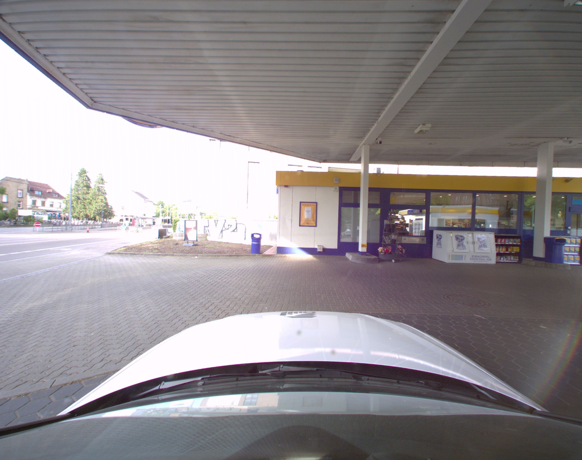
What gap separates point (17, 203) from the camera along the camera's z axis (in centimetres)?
5957

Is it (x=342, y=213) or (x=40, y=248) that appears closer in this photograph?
(x=342, y=213)

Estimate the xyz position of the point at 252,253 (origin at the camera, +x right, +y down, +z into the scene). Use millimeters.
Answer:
(-1890, 1081, 9599)

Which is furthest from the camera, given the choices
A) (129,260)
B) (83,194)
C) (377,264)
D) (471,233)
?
(83,194)

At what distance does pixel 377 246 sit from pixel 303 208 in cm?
355

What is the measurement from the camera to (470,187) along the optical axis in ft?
29.6

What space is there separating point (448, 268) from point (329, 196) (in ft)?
16.3

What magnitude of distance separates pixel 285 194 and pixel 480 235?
7.73 metres

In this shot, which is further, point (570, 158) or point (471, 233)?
point (570, 158)

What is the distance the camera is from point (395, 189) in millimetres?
9242

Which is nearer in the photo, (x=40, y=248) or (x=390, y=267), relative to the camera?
(x=390, y=267)

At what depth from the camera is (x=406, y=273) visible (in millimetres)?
6544

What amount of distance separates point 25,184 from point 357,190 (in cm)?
9466

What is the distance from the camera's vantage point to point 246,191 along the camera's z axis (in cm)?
3953

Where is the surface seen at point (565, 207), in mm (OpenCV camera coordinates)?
(11189, -870, 9008)

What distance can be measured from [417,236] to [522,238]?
169 inches

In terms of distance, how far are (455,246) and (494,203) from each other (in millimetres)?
7964

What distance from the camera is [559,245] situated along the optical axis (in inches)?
304

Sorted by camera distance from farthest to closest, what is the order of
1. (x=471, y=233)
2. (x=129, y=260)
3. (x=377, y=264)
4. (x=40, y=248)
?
1. (x=40, y=248)
2. (x=129, y=260)
3. (x=471, y=233)
4. (x=377, y=264)

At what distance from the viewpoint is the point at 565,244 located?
8571mm

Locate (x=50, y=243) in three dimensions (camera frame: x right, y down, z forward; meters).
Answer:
(-18.01, 1.07, 16.01)

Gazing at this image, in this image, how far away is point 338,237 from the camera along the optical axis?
934cm

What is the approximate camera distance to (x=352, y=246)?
935 centimetres
